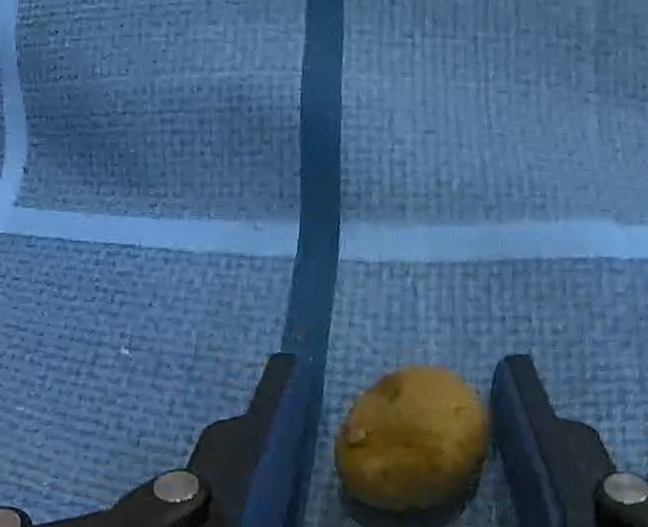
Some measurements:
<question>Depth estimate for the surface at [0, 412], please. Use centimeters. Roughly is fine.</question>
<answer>13 centimeters.</answer>
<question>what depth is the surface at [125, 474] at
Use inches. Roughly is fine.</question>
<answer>5 inches.</answer>
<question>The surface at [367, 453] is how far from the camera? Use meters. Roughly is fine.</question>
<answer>0.10 meters.</answer>
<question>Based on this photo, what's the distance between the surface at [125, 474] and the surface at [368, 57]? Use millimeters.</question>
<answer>119 millimeters.</answer>
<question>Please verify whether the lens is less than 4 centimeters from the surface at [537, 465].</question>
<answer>No.</answer>
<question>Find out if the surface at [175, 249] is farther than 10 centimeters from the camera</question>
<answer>Yes.</answer>
